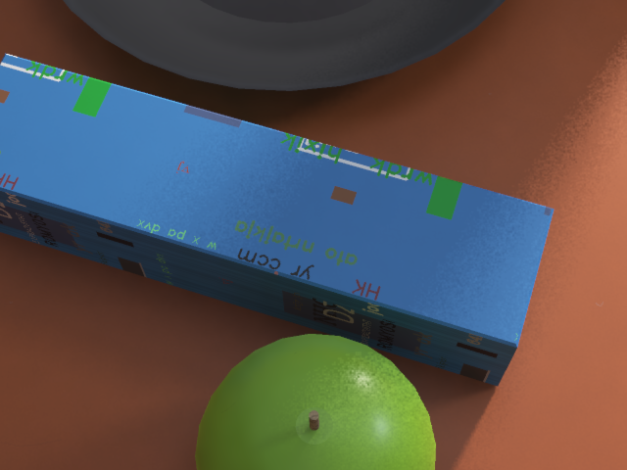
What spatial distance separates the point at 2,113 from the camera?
1.109 ft

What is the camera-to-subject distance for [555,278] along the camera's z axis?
1.165ft

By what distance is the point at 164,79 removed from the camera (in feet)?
1.279

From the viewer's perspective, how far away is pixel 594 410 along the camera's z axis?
33.6 cm

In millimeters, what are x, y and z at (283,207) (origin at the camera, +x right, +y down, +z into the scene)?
(-9, -9, 323)

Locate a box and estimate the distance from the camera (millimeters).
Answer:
(267, 219), 321 millimeters

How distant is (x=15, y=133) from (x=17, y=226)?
3.5 cm

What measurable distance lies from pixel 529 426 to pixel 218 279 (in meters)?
0.108

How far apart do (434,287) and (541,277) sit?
60 millimetres

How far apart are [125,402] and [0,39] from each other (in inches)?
5.98

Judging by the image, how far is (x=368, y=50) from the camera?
37.4cm

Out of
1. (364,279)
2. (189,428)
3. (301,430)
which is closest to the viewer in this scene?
(301,430)

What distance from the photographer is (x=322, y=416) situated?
273 mm

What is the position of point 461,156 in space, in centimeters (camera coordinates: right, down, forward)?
(5.3, -2.8, 37.5)

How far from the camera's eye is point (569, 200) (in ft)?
1.205

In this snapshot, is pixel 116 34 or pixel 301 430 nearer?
pixel 301 430

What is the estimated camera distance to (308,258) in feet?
1.035

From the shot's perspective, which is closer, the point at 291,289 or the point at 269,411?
the point at 269,411
